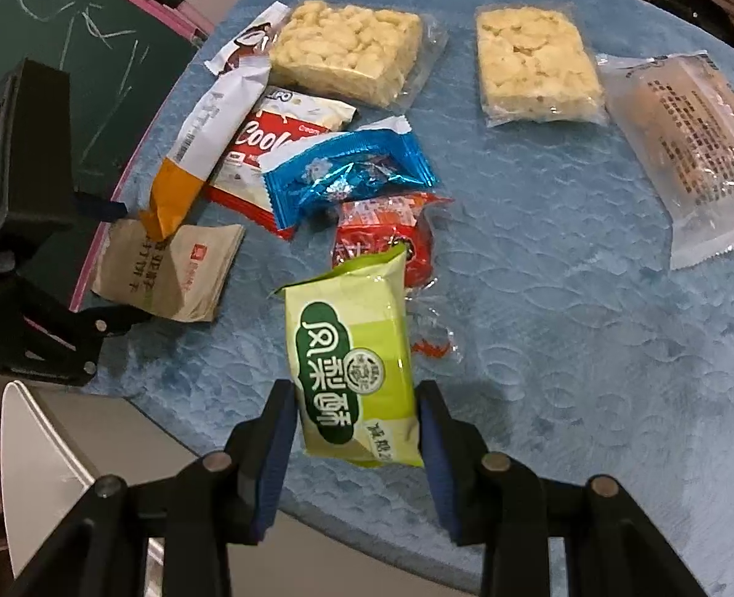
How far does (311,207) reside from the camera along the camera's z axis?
0.17 metres

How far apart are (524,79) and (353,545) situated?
242mm

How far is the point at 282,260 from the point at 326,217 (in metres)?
0.03

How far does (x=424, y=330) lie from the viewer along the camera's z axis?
0.17 m

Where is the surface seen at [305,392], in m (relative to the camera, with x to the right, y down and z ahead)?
(-0.019, 0.029, 0.114)

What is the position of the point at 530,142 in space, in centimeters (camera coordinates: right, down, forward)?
(8.4, -7.9, 16.8)

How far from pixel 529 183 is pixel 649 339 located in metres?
0.10

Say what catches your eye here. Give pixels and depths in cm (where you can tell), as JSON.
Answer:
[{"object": "clear wrapped bun", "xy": [691, 151]}, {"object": "worktop", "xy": [600, 329], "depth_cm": 14.7}, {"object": "green pastry packet", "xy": [354, 360], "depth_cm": 10.9}]

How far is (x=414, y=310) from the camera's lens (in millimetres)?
170

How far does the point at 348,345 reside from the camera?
0.11 meters

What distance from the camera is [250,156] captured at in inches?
7.67

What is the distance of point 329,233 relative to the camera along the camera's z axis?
188mm

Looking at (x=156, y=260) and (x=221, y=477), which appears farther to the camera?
(x=156, y=260)

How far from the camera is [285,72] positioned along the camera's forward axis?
0.19 m

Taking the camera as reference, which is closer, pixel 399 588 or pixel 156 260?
pixel 399 588

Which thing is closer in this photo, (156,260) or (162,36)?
(156,260)

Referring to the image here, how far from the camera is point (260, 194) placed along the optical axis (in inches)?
7.71

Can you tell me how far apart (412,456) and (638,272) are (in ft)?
0.45
